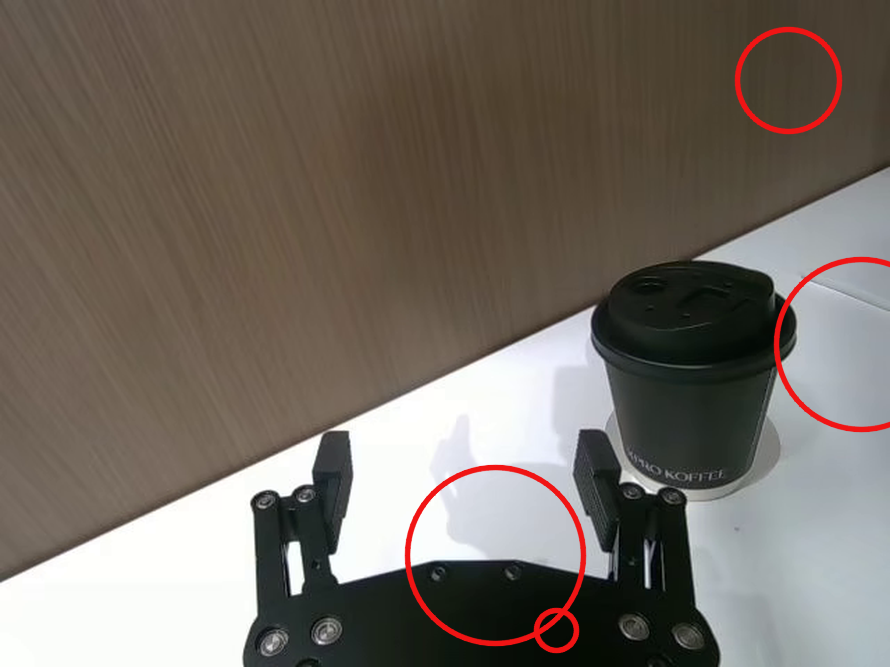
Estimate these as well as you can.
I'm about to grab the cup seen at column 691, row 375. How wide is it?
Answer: 0.087 meters.
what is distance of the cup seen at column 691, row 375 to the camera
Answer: 0.224 meters.
